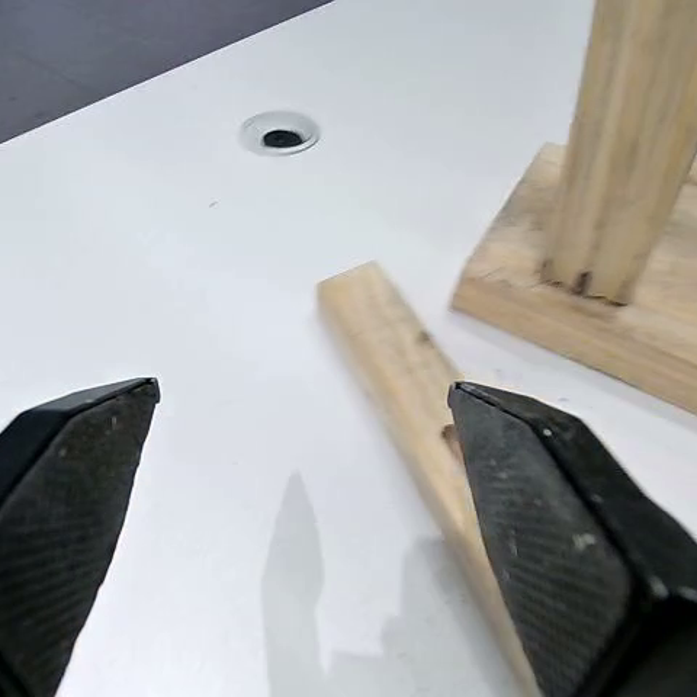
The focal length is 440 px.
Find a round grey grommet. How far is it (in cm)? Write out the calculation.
Position in the image: (273, 131)
Edges: (240, 132), (318, 132)
Size in the image = 318 − 240 = 78 px
Real size ≈ 6.3 cm
Distance = focal length × real size ÷ size in the image = 440 × 6.3 ÷ 78 = 35.5 cm
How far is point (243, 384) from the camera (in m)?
0.22
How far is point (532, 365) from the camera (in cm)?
22.1
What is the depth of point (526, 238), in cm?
23.3
